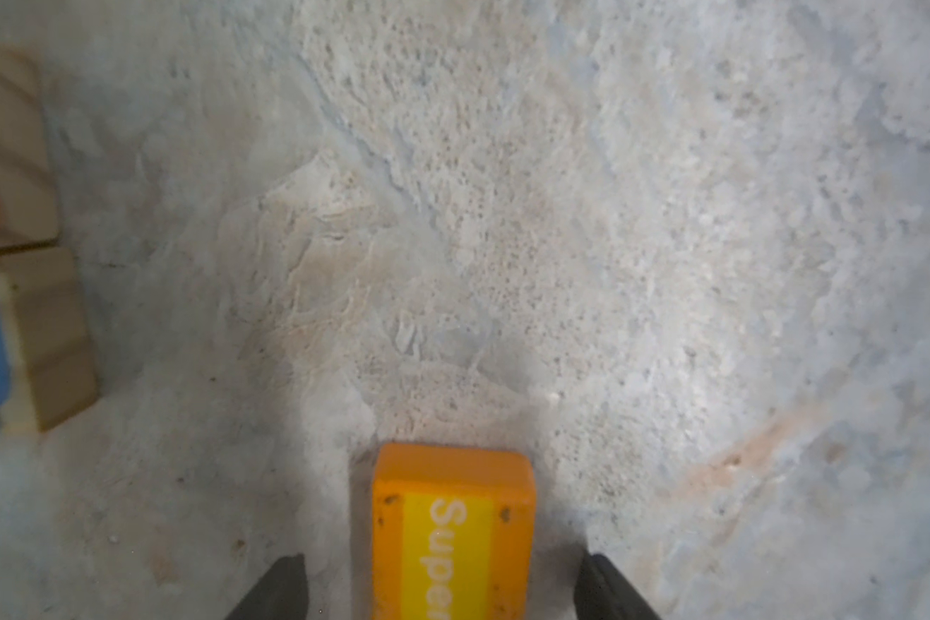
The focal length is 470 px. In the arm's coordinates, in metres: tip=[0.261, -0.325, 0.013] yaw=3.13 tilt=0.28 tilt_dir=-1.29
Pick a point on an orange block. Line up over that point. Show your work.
Orange block: pixel (453, 505)
Where the gripper would land: (439, 582)
Offset right in the image ≈ 0.003 m
Offset up in the image ≈ 0.023 m
Image right, in the arm's axes = (cos(yaw), sin(yaw)) = (cos(3.13), sin(3.13)) = (-1.000, 0.012)
Image up, in the arm's axes = (-sin(yaw), cos(yaw)) = (-0.012, -1.000)
Move = offset right × image right + offset up × image up = 0.003 × (-1.000, 0.012) + 0.023 × (-0.012, -1.000) = (-0.003, -0.023) m
Goal = tip + move = (0.261, -0.325) + (-0.003, -0.023) = (0.258, -0.348) m
Length of the move = √((-0.003)² + (-0.023)²) = 0.023 m
Lined up before the move (within 0.02 m)? 0.023 ≥ 0.02, so no
